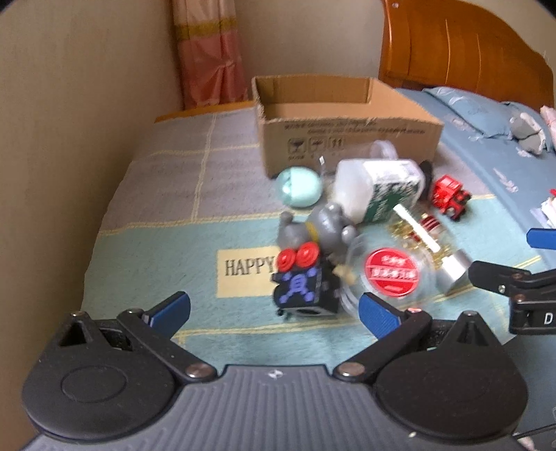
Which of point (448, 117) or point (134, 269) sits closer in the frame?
point (134, 269)

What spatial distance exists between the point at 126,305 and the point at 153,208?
0.118m

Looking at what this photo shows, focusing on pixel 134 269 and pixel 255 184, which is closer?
pixel 134 269

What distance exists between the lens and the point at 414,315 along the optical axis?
86mm

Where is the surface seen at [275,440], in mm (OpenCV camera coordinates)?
(0, 40, 37)

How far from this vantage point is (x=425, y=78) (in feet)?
2.902

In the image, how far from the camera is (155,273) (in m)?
0.213

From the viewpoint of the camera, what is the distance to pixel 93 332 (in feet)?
0.226

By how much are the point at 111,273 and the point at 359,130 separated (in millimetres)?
296

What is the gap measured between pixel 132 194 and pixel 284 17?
1042 millimetres

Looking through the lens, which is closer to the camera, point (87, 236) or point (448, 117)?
point (87, 236)

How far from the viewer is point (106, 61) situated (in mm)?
309

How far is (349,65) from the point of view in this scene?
3.269 ft

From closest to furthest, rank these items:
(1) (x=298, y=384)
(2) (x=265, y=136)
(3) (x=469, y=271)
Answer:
(1) (x=298, y=384) < (3) (x=469, y=271) < (2) (x=265, y=136)

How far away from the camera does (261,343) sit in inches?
6.76

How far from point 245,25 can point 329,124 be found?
97.8cm

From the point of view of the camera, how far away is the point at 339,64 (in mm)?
995

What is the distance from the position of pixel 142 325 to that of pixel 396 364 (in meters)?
0.083

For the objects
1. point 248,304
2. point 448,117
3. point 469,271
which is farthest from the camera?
point 448,117

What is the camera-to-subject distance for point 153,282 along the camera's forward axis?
0.676 ft

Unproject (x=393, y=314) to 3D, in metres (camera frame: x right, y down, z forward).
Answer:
(0.050, 0.034, 0.096)

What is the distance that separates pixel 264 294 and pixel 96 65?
43.9 cm

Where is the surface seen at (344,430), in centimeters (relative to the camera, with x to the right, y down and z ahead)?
(1.4, 3.9, 3.9)
